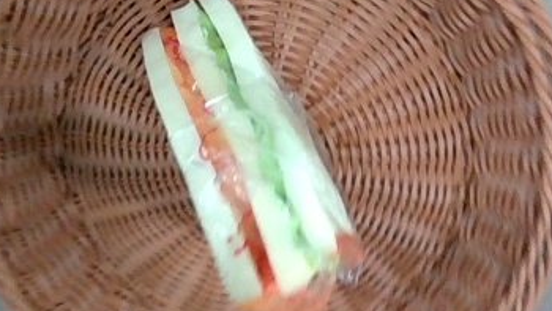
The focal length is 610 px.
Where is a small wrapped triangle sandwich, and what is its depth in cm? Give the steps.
Location: (246, 168)
Edge pixels: (189, 184), (308, 134)
Size in the image = √((308 - 189)² + (184 - 134)²) = 129 px
Actual size ≈ 5.0 cm
Depth = focal length · actual size / size in the image = 610 · 5.0 / 129 = 23.6 cm
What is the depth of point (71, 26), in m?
0.30
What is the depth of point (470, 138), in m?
0.31
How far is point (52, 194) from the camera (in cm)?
33.2
